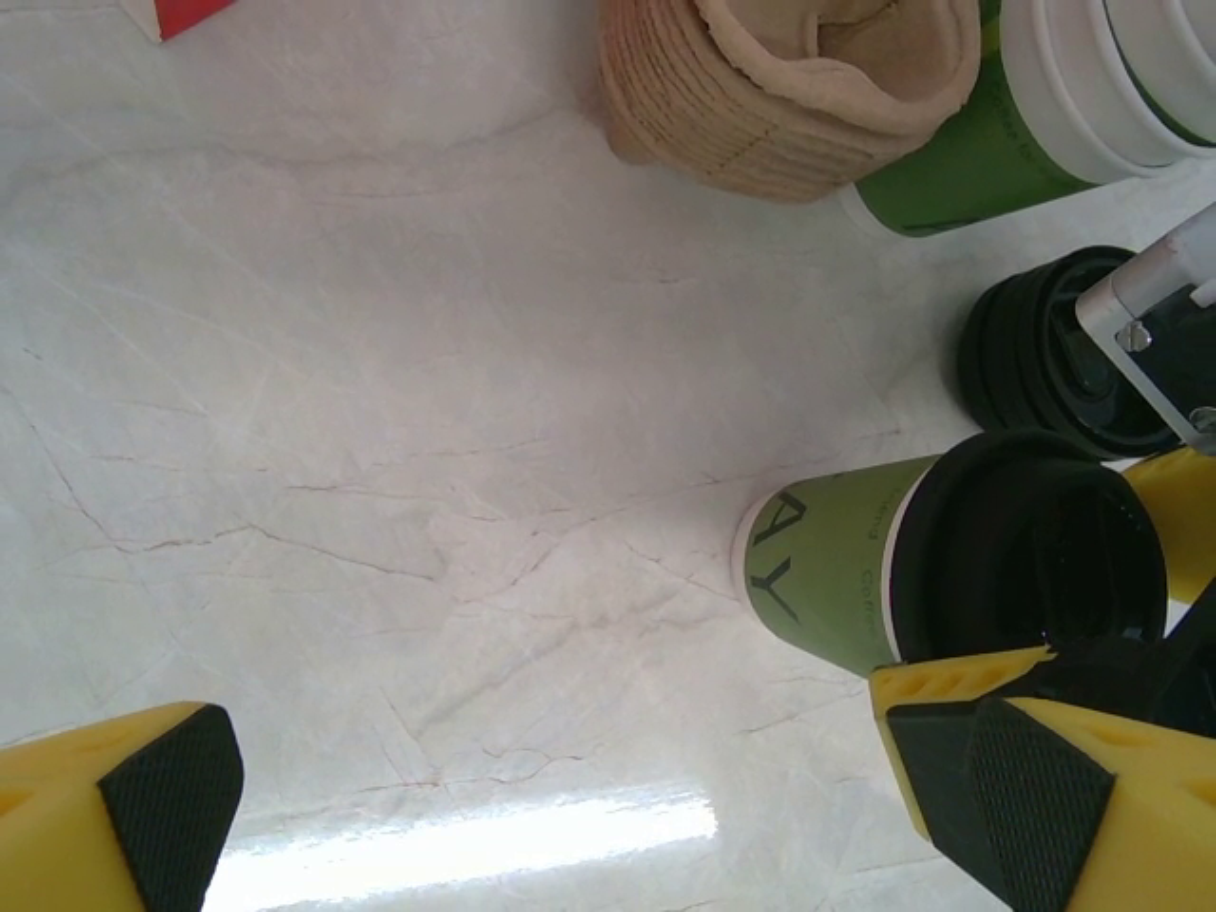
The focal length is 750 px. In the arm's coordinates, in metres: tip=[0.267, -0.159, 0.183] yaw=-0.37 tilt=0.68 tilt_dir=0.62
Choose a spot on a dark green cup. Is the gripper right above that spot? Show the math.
Dark green cup: at (833, 567)
Going straight down, the gripper lands at: (393, 615)
Gap right in the picture ≈ 0.117 m
Gap up in the picture ≈ 0.015 m
Picture right, in the arm's axes = (cos(yaw), sin(yaw)) = (cos(-0.37), sin(-0.37)) = (0.932, -0.362)
Picture up, in the arm's axes = (-sin(yaw), cos(yaw)) = (0.362, 0.932)
Move = gap right × picture right + gap up × picture up = 0.117 × (0.932, -0.362) + 0.015 × (0.362, 0.932) = (0.114, -0.028) m
Goal = tip + move = (0.267, -0.159) + (0.114, -0.028) = (0.381, -0.187) m
Distance to move = √(0.114² + (-0.028)²) = 0.117 m
Lined up (within 0.02 m)? 0.117 ≥ 0.02, so no
